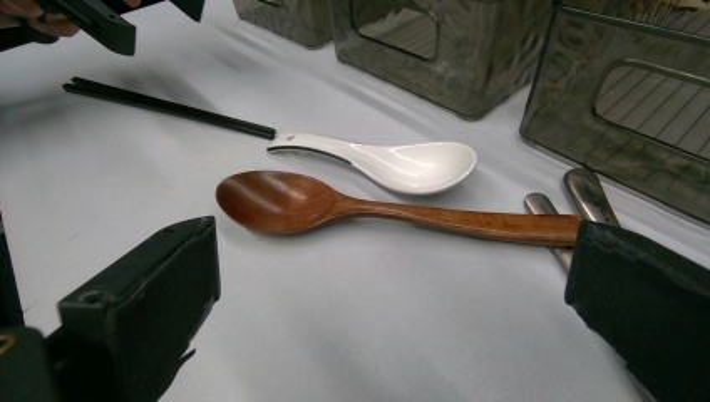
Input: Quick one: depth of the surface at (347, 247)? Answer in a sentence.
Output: The surface at (347, 247) appears at a camera distance of 7.2 inches.
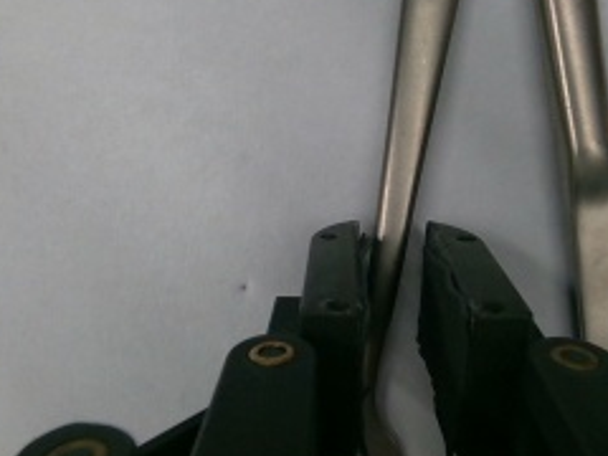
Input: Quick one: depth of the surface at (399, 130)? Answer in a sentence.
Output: The surface at (399, 130) appears at a camera distance of 4.2 inches.
